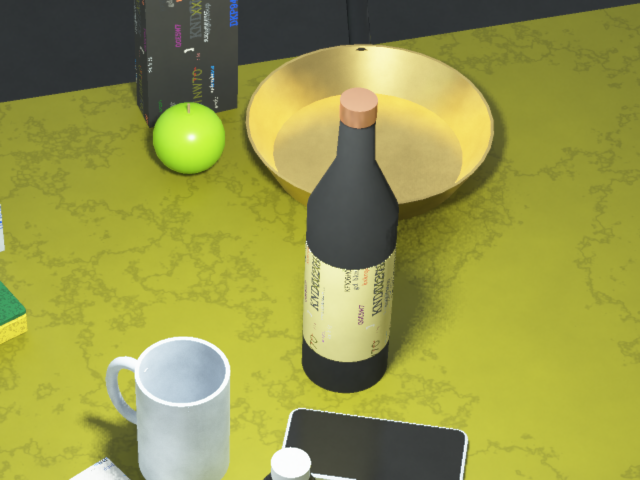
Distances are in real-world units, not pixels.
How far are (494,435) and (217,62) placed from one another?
1.624ft

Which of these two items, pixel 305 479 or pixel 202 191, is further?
pixel 202 191

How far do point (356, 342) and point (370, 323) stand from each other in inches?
0.89

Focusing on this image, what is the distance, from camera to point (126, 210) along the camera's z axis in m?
2.031

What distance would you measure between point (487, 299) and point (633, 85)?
35.7 centimetres

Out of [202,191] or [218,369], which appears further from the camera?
[202,191]

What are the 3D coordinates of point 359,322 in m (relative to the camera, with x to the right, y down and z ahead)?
(0.033, 0.070, 1.810)

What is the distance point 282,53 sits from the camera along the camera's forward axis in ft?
11.322

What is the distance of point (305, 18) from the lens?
3520 mm

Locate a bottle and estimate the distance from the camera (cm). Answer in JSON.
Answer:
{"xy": [350, 258], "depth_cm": 175.7}

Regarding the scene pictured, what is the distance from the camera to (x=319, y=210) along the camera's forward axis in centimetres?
174.8

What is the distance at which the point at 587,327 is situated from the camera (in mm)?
1937

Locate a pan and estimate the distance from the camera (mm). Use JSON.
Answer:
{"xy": [412, 120], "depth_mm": 2134}

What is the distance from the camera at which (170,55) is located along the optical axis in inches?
81.35

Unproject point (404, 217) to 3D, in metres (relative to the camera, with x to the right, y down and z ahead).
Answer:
(0.080, -0.021, 2.028)

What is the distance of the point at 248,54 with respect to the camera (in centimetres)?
344.7

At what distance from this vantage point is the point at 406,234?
2.019 m

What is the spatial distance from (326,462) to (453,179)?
386mm

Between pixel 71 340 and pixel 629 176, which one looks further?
pixel 629 176
